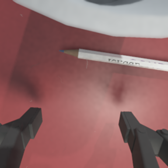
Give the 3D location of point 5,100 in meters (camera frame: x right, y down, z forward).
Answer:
(-0.074, 0.015, 0.123)

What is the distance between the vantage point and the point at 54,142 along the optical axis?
14.4cm

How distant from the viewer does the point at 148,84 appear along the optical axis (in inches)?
4.44

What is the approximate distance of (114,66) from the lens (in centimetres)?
10.7

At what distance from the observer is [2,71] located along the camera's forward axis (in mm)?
111

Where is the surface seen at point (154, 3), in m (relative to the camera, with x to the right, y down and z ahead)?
(0.020, -0.023, 0.036)

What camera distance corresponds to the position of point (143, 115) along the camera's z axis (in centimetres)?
12.6

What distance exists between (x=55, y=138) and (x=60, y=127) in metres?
0.016

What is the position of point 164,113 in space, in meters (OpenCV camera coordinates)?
(0.079, 0.029, 0.125)

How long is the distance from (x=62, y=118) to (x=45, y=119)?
0.017 meters

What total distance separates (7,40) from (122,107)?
0.371 feet

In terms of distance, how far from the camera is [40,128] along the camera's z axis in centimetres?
13.6

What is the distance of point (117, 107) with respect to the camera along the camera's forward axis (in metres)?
0.123

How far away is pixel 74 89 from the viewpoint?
0.384 feet

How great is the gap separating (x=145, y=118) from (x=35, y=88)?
0.110 metres

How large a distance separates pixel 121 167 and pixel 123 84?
113mm

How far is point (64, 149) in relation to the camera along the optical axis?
0.486 feet
